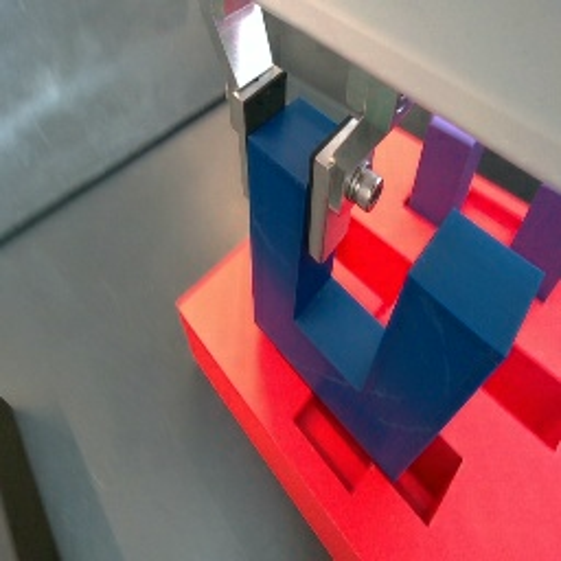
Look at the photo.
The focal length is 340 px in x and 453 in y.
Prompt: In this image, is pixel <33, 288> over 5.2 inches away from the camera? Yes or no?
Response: yes

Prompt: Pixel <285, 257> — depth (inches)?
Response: 5.9 inches

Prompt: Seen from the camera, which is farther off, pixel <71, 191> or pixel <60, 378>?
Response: pixel <71, 191>

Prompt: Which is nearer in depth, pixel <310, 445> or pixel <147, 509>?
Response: pixel <310, 445>

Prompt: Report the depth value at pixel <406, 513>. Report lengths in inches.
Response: 6.3 inches

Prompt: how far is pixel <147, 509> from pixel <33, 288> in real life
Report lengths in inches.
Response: 7.8 inches

